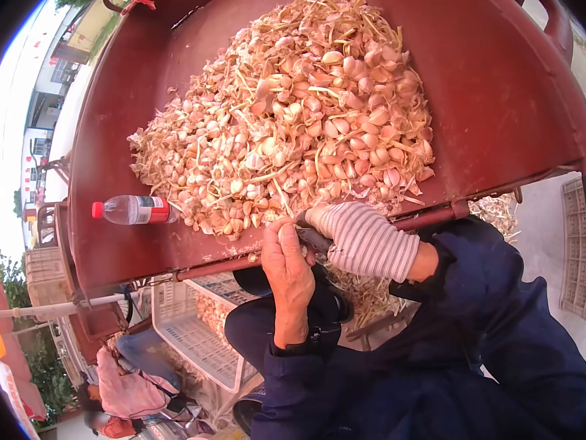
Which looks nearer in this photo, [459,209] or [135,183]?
[459,209]

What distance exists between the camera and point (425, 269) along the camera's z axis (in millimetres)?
201

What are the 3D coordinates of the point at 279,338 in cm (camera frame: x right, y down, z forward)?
(-1.8, 15.0, 26.0)

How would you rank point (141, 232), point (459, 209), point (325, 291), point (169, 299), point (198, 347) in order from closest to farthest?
point (459, 209) < point (141, 232) < point (325, 291) < point (198, 347) < point (169, 299)

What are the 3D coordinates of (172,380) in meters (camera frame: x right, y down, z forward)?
(-0.692, 0.887, 0.893)

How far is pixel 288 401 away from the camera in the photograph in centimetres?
23.7

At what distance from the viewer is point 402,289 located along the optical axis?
0.811ft

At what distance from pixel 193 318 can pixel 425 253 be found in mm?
1112

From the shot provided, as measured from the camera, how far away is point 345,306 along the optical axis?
2.243 feet

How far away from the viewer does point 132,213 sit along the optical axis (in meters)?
0.393

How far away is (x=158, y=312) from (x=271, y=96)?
98.3 cm

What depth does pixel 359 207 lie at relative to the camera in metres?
0.242

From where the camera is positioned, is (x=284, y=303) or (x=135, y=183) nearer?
(x=284, y=303)

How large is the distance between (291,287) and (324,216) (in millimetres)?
90

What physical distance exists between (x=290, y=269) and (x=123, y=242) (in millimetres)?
389

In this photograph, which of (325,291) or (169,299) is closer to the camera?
(325,291)

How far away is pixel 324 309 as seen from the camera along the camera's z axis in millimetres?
632

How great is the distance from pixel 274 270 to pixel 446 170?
0.918ft

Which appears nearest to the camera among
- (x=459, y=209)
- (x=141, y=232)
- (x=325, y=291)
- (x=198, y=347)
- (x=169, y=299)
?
(x=459, y=209)

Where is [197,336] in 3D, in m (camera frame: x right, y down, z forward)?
(-0.448, 0.530, 0.880)

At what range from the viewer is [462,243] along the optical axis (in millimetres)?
199

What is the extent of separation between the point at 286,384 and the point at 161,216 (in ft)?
1.401

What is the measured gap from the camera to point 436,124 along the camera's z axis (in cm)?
26.2
